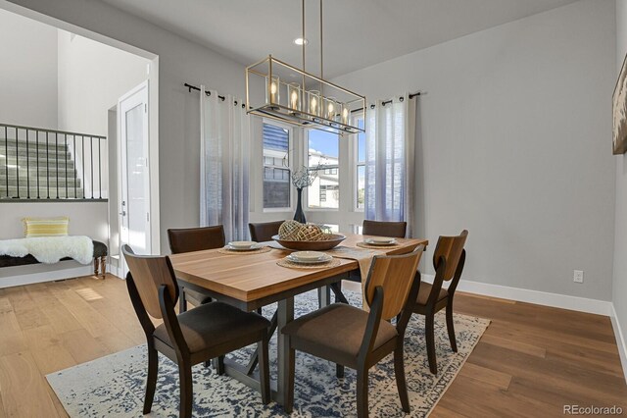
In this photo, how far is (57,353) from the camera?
2.26 meters

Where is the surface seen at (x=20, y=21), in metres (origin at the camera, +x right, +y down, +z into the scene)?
(-6.40, -4.09, 7.05)

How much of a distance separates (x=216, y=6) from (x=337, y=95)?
7.34ft

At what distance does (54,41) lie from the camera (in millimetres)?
7426

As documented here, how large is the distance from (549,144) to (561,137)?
0.37 feet

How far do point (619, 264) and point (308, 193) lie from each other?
153 inches

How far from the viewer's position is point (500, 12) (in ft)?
10.4

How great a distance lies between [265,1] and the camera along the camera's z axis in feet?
9.75

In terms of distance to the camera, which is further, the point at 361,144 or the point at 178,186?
the point at 361,144

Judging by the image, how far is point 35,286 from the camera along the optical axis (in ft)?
13.4

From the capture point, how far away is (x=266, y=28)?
3475mm

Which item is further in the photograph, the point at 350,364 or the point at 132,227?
the point at 132,227

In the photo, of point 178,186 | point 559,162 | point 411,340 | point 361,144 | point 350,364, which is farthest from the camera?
point 361,144

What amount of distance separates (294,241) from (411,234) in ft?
7.67

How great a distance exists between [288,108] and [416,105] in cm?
241

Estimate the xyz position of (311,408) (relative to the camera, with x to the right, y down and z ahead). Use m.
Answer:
(-0.01, 1.01, 1.64)

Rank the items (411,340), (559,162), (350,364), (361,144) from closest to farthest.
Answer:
1. (350,364)
2. (411,340)
3. (559,162)
4. (361,144)

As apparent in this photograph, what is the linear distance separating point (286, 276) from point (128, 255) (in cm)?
71

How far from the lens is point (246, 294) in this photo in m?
1.24

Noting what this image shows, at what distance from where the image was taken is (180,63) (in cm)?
372

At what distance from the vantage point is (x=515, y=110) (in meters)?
3.35

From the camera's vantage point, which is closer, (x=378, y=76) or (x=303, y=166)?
(x=378, y=76)

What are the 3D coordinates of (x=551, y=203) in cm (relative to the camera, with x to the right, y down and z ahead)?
(232, -5, 316)
